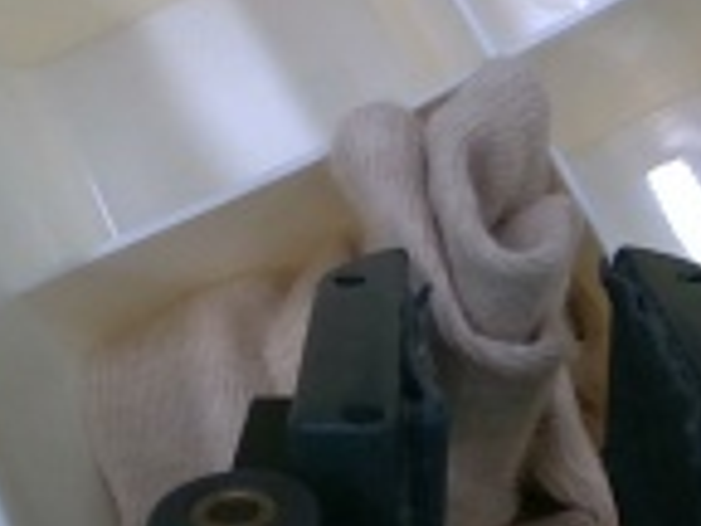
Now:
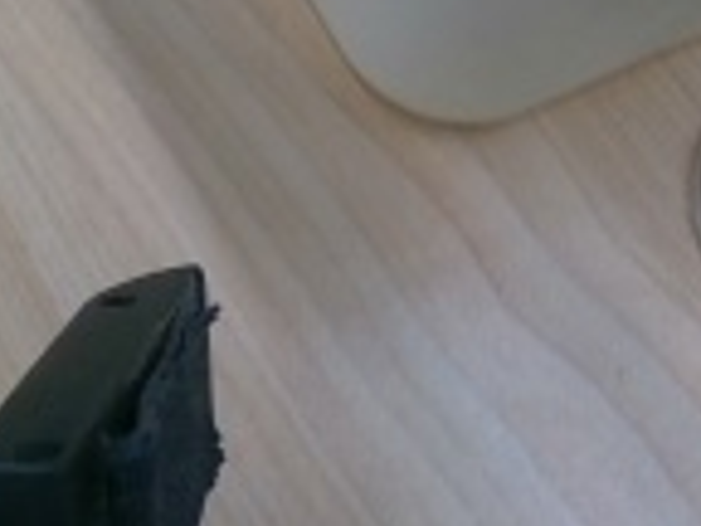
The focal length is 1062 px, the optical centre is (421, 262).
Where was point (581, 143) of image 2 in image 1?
out of view
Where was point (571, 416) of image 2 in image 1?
out of view
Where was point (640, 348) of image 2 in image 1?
out of view
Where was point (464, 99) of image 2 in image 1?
out of view
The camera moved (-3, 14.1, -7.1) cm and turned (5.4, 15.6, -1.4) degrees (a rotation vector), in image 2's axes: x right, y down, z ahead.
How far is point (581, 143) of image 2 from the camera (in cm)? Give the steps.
Match in image 1: out of view, so can't triangulate
Depth by eye ≈ 21.2 cm
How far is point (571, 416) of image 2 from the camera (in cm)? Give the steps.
Match in image 1: out of view, so can't triangulate
Depth by eye ≈ 19.0 cm
